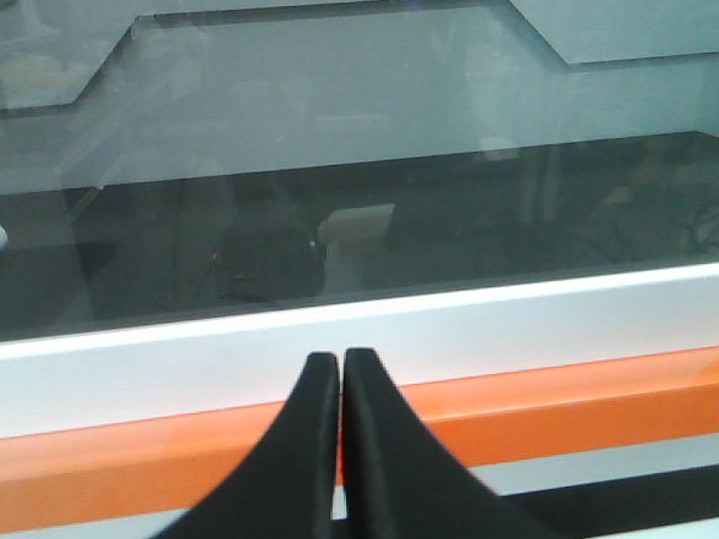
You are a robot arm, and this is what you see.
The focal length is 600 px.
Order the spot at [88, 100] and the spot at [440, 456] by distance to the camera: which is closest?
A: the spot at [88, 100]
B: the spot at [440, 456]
B
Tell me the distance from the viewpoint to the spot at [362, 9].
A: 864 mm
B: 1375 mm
A
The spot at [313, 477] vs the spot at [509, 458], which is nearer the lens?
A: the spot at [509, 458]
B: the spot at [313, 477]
B
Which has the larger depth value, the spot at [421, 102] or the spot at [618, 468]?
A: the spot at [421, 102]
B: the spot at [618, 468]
A
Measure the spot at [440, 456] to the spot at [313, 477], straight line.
17 mm.
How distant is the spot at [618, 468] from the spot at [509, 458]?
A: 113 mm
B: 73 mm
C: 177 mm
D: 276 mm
B
